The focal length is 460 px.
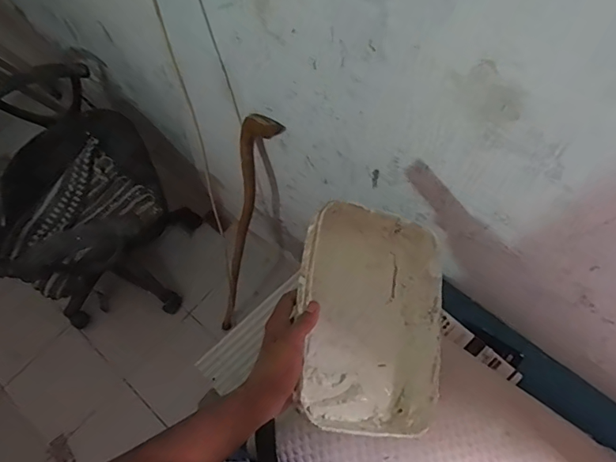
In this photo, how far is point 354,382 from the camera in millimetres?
570

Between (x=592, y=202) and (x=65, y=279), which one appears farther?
(x=65, y=279)

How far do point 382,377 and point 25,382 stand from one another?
153.3 centimetres

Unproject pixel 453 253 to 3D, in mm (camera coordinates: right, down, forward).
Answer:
(250, 40, 806)

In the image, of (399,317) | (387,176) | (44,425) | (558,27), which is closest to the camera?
(558,27)

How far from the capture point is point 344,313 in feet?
1.924

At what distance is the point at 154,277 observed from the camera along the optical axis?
65.04 inches

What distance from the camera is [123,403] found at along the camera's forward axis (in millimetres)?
1577

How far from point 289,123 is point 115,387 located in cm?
124.0

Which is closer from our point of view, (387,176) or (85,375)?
(387,176)

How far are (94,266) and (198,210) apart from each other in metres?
0.552

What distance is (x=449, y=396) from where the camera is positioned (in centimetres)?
65.8

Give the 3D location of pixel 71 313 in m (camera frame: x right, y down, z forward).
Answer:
(-0.876, 0.306, 1.658)

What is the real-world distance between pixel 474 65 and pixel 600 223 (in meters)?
0.225

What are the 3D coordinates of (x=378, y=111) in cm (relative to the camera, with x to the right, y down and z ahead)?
(9.7, -16.7, 64.9)

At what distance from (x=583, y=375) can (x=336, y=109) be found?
0.610 m

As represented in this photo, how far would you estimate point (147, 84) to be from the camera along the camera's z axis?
1.221 metres

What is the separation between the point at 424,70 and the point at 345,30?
0.111m

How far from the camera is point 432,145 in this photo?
24.49 inches

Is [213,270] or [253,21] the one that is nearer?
[253,21]

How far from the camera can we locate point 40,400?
5.063ft

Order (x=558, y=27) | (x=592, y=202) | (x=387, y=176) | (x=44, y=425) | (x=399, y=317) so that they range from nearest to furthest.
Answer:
(x=558, y=27) → (x=592, y=202) → (x=399, y=317) → (x=387, y=176) → (x=44, y=425)

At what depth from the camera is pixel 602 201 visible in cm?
49.4
